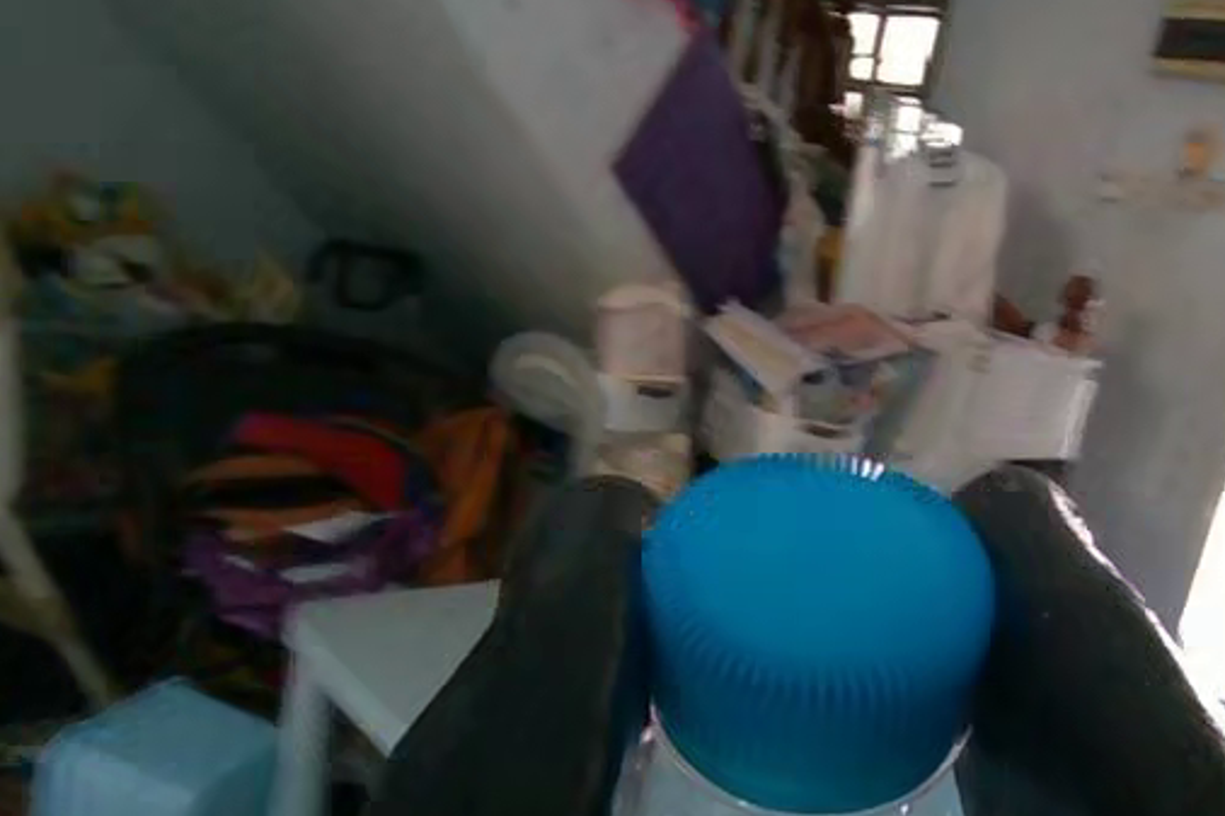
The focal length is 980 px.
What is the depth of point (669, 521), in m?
0.082
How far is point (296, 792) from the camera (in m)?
1.111
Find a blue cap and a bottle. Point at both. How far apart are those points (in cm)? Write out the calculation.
Blue cap: pixel (819, 587), depth ≈ 7.4 cm
Bottle: pixel (797, 776), depth ≈ 7.4 cm
Offset in the image plane ≈ 1.5 cm
Depth offset = 7.4 − 7.4 = 0.0 cm
Straight-line distance = √(offset in the image plane² + depth offset²) = √(1.5² + 0.0²) = 1.5 cm
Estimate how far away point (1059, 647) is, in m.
0.072
